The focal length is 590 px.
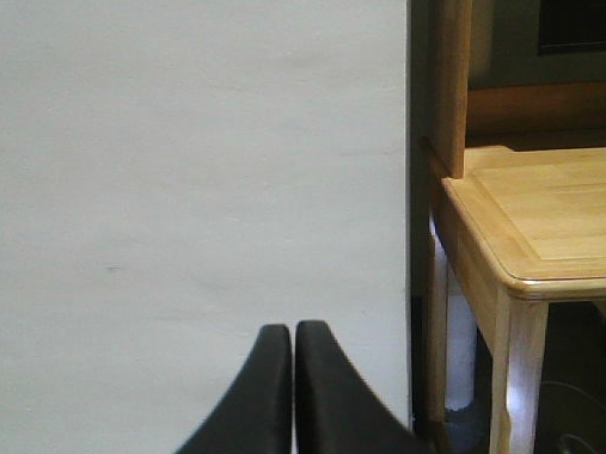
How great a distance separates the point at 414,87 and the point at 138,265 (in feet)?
1.662

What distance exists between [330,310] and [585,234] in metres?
0.398

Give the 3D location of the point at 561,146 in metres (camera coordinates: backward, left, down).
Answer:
(-0.942, -0.402, -0.126)

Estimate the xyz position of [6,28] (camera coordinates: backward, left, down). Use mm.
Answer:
(-768, 385, -259)

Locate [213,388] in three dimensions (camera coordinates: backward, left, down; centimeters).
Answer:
(-99.8, 14.9, 27.0)

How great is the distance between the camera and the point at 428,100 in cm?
94.1

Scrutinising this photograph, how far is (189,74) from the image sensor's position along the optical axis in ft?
2.589

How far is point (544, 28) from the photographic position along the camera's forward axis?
83.3 cm

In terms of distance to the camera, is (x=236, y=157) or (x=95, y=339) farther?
(x=95, y=339)

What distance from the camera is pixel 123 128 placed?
2.689ft

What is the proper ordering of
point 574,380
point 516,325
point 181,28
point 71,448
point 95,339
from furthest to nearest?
point 574,380 > point 71,448 > point 95,339 > point 181,28 > point 516,325

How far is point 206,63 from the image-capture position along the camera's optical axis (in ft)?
2.568

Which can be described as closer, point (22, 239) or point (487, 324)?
point (487, 324)

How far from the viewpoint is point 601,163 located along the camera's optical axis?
2.822 feet

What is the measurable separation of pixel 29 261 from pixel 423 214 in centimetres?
63.8

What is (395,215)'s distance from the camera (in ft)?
2.833

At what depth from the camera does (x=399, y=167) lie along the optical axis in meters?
0.834

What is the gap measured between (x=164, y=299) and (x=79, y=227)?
0.168 meters

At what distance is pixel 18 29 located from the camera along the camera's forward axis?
76.8cm

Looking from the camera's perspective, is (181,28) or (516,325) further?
(181,28)

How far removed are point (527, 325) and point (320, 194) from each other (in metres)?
0.346

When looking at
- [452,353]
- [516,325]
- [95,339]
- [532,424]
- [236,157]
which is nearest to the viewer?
[516,325]

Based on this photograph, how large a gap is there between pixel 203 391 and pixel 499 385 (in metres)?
0.518
